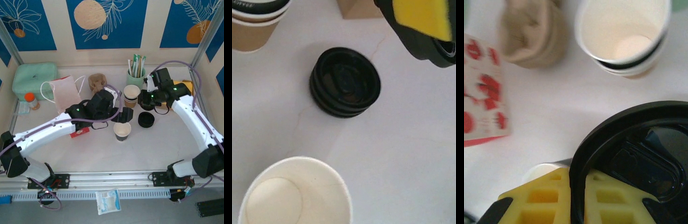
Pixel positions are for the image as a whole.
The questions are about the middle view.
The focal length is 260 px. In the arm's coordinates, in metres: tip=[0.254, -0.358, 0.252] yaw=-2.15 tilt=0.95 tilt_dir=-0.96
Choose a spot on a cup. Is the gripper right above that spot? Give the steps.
Cup: pixel (296, 208)
Going straight down, the gripper lands at: (259, 195)
Gap right in the image ≈ 0.043 m
Gap up in the image ≈ -0.014 m
Image right, in the arm's axes = (cos(yaw), sin(yaw)) = (cos(-2.15), sin(-2.15)) = (-0.547, -0.837)
Image up, in the arm's axes = (-sin(yaw), cos(yaw)) = (0.837, -0.547)
Move = gap right × image right + gap up × image up = 0.043 × (-0.547, -0.837) + (-0.014) × (0.837, -0.547) = (-0.035, -0.028) m
New position = tip + move = (0.254, -0.358) + (-0.035, -0.028) = (0.219, -0.386) m
Distance to move = √((-0.035)² + (-0.028)²) = 0.045 m
Lined up (within 0.02 m)? 0.045 ≥ 0.02, so no
